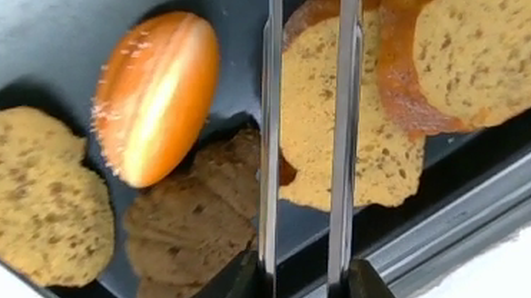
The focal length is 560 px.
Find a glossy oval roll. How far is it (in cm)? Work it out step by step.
Pixel: (158, 83)
Opposite edges: (125, 181), (181, 12)
Span in pixels = √((181 − 125)² + (181 − 12)²) = 178 px
True span ≈ 7.9 cm
Depth = focal length × true span / span in pixels = 560 × 7.9 / 178 = 24.9 cm
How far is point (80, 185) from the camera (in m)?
0.283
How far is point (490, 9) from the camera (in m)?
0.266
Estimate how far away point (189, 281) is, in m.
0.274
